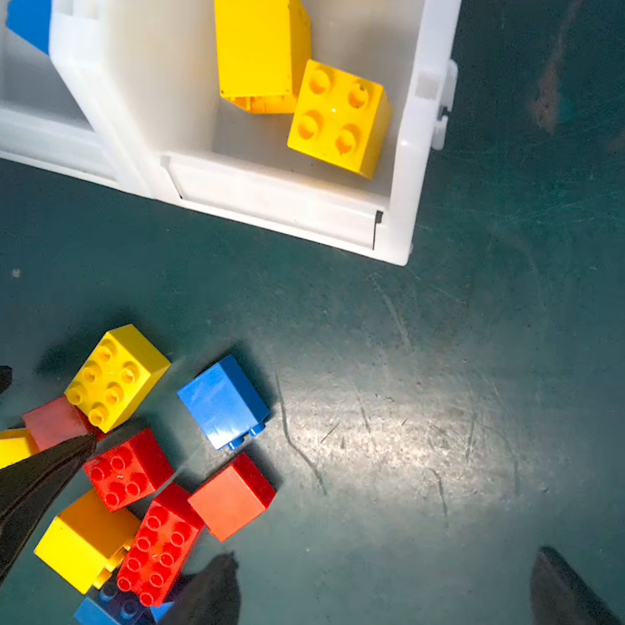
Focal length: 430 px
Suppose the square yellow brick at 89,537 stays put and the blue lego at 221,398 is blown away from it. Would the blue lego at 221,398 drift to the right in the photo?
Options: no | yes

yes

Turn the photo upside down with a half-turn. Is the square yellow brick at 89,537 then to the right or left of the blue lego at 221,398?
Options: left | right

right

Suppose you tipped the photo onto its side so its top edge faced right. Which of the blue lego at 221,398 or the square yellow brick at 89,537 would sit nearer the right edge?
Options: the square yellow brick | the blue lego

the blue lego

